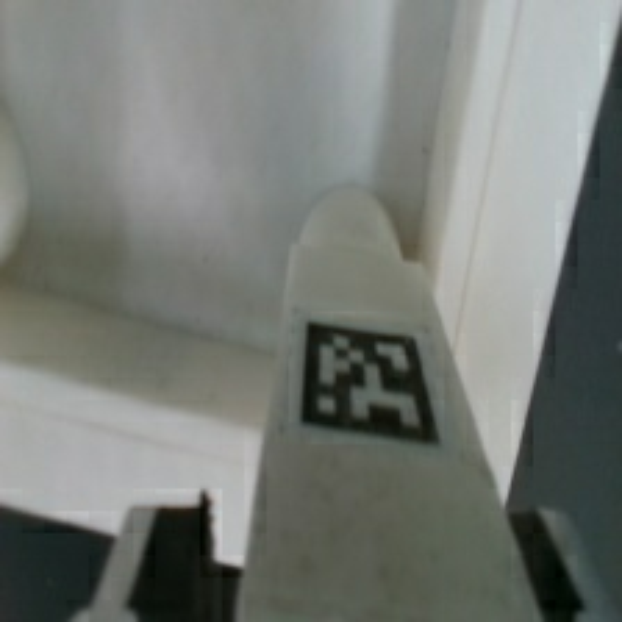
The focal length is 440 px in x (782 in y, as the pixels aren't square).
point <195, 176> distance from viewpoint = 133 mm
point <490, 387> distance to camera = 114 mm
sensor-to-point <409, 565> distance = 51 mm
point <245, 456> compared to point <104, 534>, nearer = point <245, 456>
